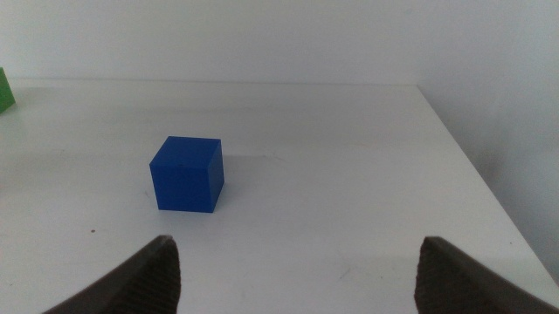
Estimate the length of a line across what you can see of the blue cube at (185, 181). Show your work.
Physical size: about 6.9 cm
Edges: (184, 211), (189, 137)
Size in the image = sqrt((189 - 184)^2 + (211 - 137)^2) = 74 px
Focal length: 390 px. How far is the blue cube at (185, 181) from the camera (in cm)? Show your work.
Depth = focal length * physical size / size in the image = 390 * 6.9 / 74 = 36.4 cm
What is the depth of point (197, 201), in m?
0.355
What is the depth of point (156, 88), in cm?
61.4
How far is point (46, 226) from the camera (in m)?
0.344
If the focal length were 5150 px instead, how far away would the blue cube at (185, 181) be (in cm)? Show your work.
Depth = focal length * physical size / size in the image = 5150 * 6.9 / 74 = 480.2 cm
